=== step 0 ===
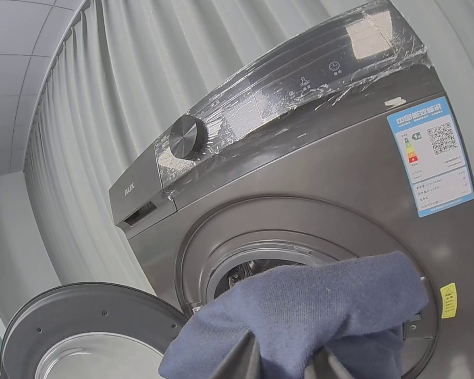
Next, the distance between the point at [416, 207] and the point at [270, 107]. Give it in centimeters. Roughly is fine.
19
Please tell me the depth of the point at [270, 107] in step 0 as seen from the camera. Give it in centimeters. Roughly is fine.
22
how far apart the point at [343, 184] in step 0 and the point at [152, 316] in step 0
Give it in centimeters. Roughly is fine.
39
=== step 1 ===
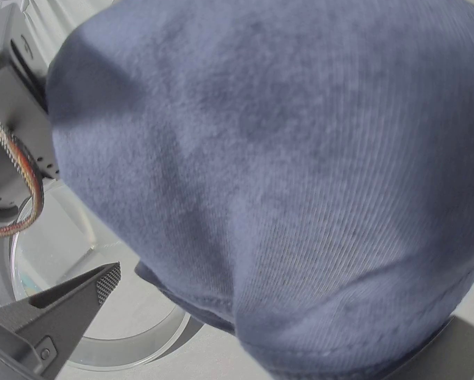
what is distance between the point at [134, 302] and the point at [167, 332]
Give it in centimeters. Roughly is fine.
8
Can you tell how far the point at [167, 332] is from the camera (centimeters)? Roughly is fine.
26
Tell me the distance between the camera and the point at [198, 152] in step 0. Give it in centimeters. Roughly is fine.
28
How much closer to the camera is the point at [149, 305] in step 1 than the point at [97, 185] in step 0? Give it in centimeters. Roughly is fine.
114
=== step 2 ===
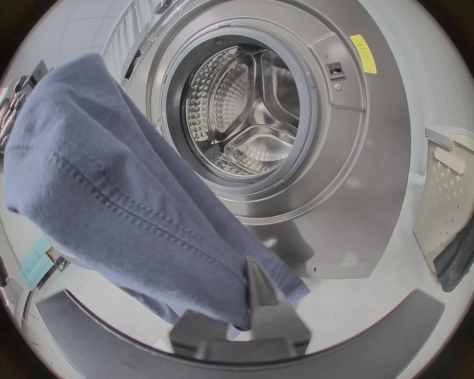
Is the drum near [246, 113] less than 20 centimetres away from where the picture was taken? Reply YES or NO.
NO
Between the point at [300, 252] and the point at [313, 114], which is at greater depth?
point at [300, 252]
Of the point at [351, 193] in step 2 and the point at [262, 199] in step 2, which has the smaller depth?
point at [351, 193] in step 2
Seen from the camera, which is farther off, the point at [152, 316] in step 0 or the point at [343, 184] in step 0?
point at [152, 316] in step 0
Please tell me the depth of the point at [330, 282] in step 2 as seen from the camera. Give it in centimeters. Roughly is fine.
26
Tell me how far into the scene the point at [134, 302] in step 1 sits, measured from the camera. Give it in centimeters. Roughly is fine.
25
